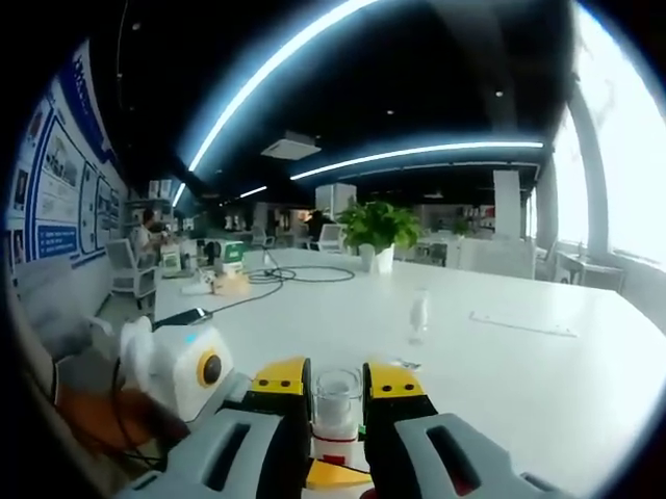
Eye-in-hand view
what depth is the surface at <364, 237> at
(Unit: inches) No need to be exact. 34 inches
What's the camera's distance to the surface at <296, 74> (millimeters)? 1836 millimeters
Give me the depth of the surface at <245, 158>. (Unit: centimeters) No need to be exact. 397 centimeters
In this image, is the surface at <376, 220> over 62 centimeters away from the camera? yes
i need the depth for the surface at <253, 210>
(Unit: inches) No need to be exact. 192 inches
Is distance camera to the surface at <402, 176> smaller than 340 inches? yes
